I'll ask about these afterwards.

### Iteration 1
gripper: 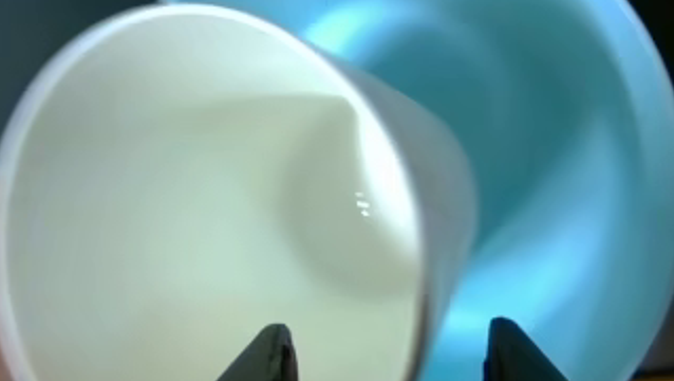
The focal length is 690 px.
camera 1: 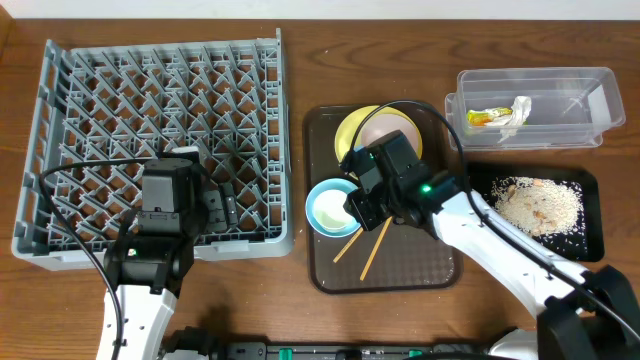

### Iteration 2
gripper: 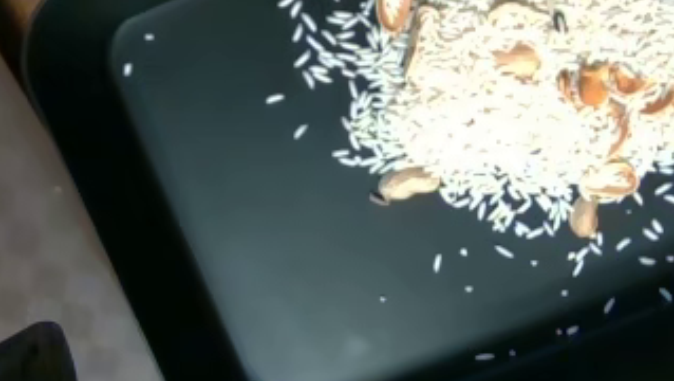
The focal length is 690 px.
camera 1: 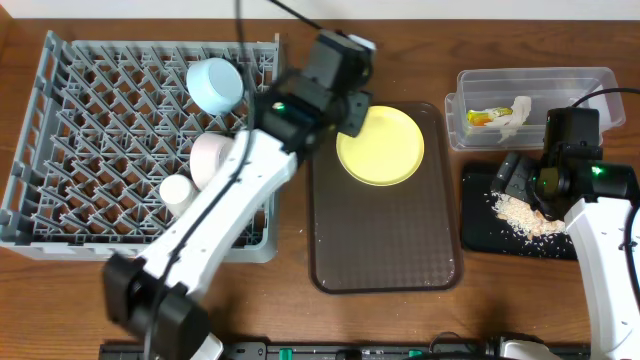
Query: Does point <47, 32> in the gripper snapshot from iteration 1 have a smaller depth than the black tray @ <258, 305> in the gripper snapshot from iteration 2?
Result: Yes.
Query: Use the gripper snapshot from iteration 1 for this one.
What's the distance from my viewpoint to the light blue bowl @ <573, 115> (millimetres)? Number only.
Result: 154
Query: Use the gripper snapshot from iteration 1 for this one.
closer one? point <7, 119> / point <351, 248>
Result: point <351, 248>
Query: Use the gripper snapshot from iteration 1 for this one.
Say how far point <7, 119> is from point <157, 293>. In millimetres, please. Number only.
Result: 78
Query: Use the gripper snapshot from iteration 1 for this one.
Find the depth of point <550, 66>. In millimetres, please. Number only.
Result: 153
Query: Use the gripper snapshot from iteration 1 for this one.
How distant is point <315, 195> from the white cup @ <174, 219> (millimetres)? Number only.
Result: 31
